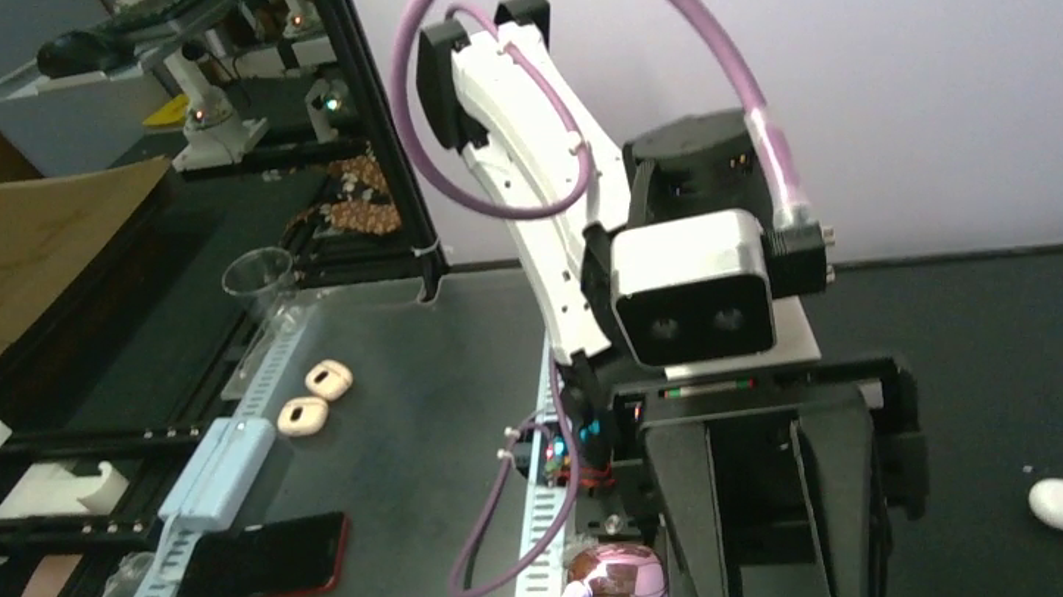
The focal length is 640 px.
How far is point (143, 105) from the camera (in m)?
3.494
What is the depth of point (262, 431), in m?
0.690
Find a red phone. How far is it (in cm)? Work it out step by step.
Position in the image: (274, 562)
Edge pixels: (183, 577), (343, 549)
Span in the image = √((343 − 183)² + (577 − 549)²) = 162 px
True span ≈ 15.8 cm
Depth = focal length × true span ÷ span in the image = 640 × 15.8 ÷ 162 = 62.4 cm
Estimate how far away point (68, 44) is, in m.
0.630
